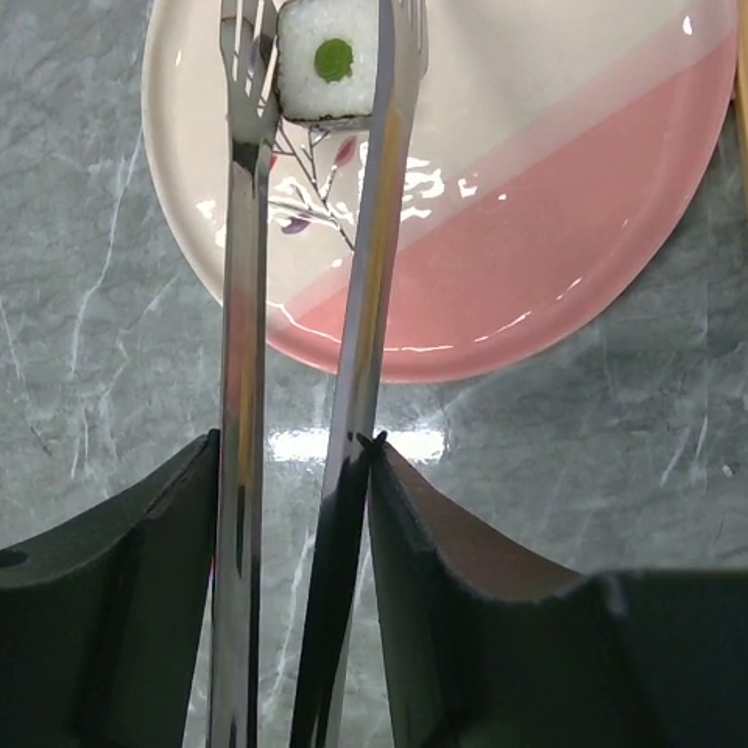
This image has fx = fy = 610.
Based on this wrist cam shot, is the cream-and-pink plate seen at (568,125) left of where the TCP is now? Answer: No.
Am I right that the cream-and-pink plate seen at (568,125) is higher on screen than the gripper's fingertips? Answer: Yes.
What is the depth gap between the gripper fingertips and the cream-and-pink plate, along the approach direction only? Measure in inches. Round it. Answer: About 5 in.
